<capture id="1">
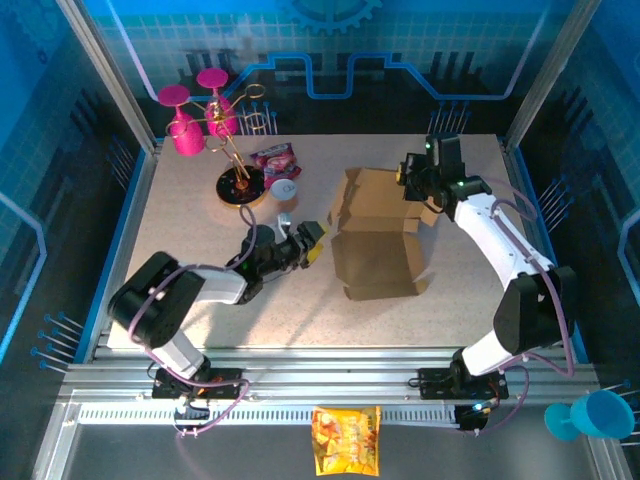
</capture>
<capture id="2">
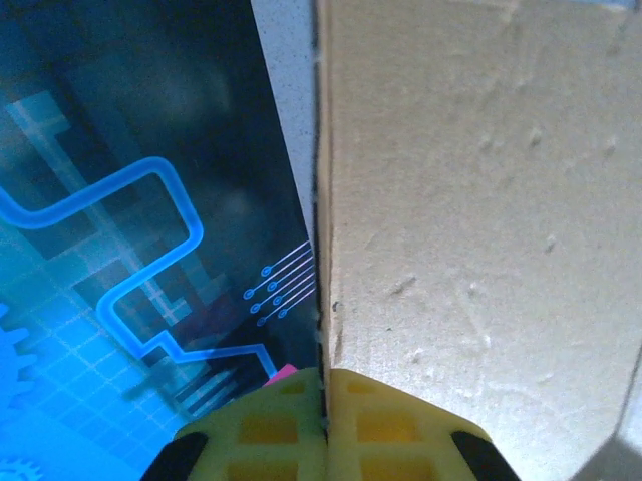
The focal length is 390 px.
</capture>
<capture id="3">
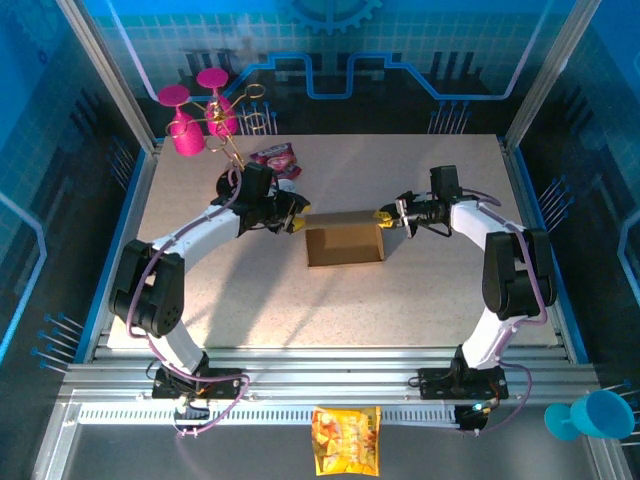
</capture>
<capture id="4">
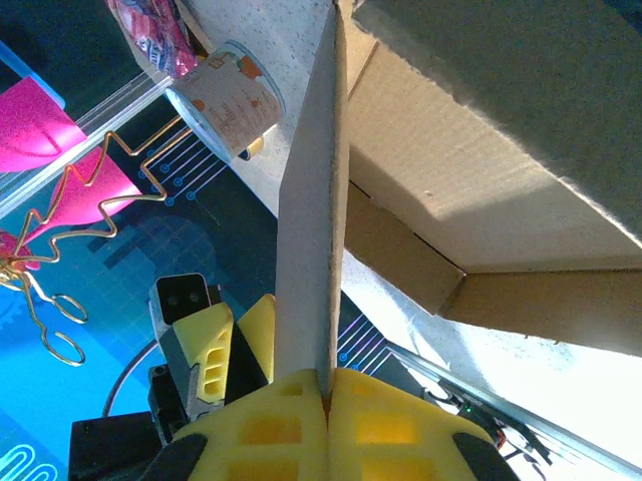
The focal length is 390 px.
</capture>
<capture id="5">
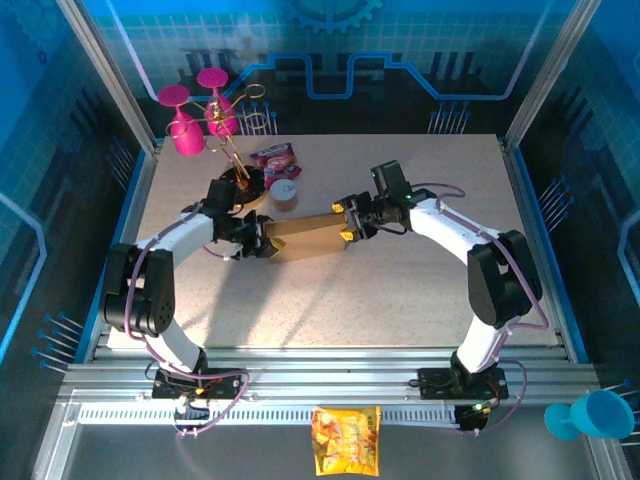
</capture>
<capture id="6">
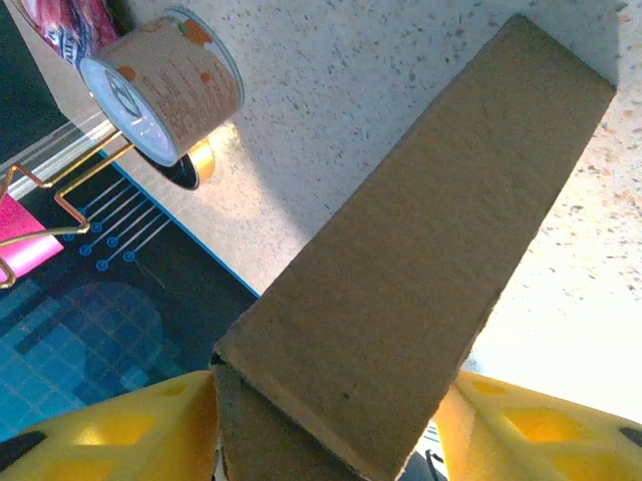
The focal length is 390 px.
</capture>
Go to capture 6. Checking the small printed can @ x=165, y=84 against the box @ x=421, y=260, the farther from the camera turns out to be the small printed can.
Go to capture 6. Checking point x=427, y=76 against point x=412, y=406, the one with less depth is point x=412, y=406.
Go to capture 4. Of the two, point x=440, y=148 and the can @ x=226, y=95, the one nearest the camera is point x=440, y=148.
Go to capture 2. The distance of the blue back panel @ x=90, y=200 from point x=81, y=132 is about 66 millimetres.
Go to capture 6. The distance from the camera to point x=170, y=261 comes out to 698 millimetres.
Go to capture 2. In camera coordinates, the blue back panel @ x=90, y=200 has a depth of 377 millimetres.
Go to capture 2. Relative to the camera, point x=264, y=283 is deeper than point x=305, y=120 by 165 millimetres.
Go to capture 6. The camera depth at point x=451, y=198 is 90 millimetres.
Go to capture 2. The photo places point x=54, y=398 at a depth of 449 millimetres.
